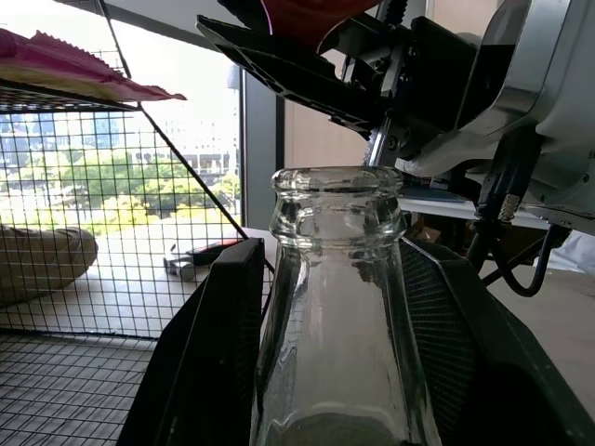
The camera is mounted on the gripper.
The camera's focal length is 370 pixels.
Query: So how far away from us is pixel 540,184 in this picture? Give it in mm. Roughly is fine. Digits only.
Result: 174
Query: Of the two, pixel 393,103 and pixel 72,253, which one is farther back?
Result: pixel 72,253
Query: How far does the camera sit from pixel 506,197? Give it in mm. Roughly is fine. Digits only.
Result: 112
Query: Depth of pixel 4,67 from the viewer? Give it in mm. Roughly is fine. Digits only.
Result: 149
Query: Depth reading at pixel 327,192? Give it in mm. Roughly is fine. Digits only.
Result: 82
